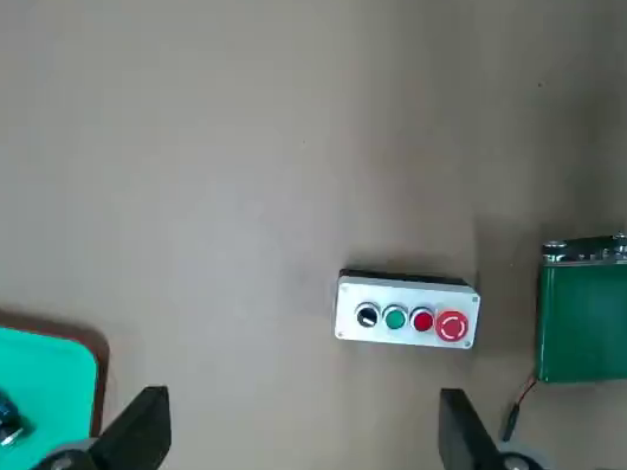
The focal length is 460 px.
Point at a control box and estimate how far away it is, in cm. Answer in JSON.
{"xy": [407, 309], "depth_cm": 55.0}
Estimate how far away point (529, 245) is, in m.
0.606
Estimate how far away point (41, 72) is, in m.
0.557
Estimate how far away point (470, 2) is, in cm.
54.6
